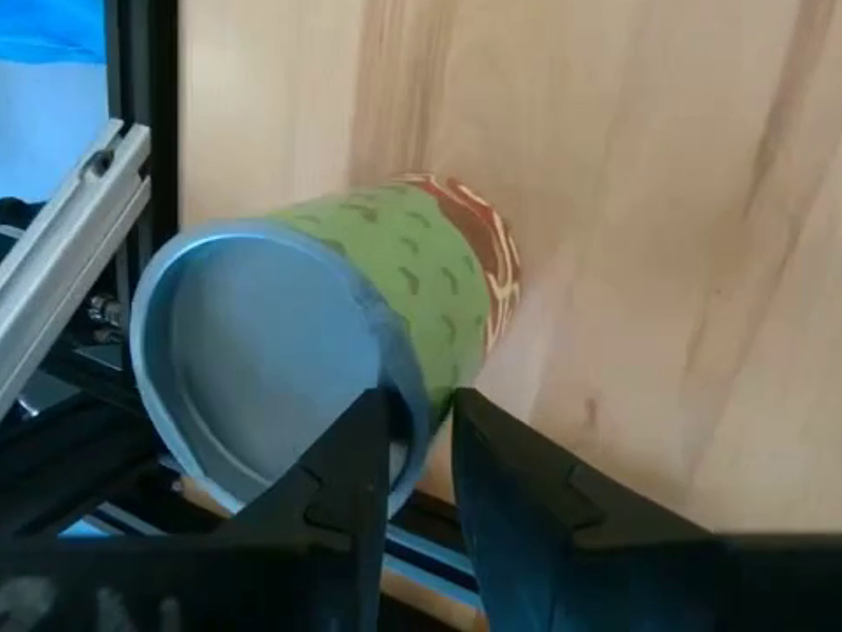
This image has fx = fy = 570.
1. Going sideways from the right border of the picture to the green-labelled can at (325, 343), would the path cross the black frame rail at (142, 132)'s horizontal position?
no
2. If the green-labelled can at (325, 343) stays put and the black frame rail at (142, 132) is nudged so they touch, which way is the black frame rail at (142, 132) nudged, right or left, as the camera sees it?
right
3. By the rule that equal-sized things look smaller with distance, which of two equal-sized objects at these positions would seem largest, the black frame rail at (142, 132) or the green-labelled can at (325, 343)?
the green-labelled can
